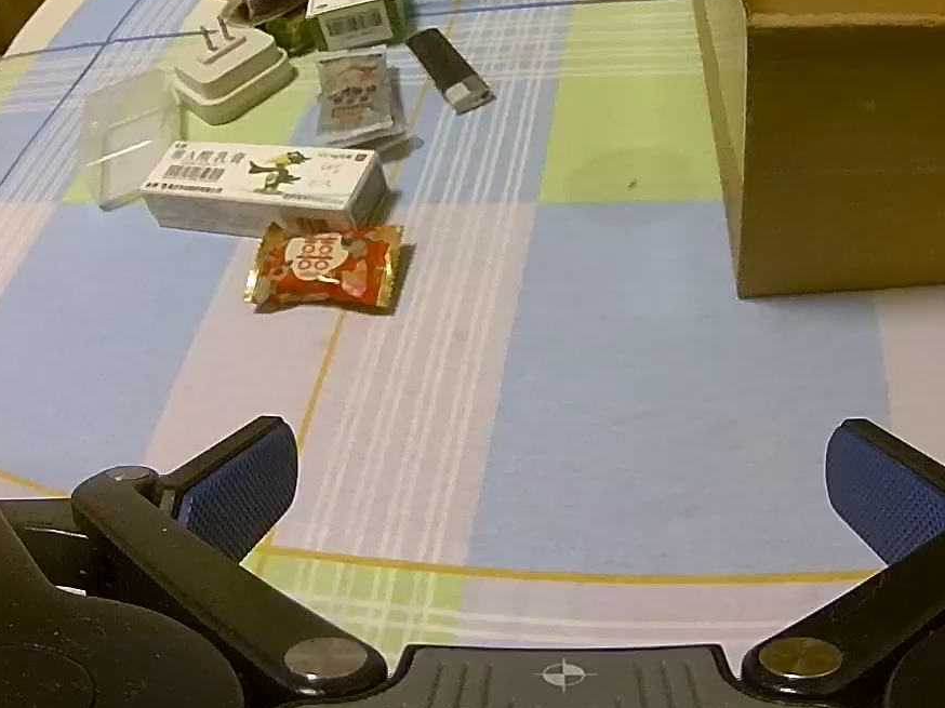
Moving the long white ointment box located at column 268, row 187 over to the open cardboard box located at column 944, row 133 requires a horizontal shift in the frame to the right.
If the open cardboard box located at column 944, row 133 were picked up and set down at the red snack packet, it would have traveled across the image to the left.
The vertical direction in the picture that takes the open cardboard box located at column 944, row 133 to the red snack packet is down.
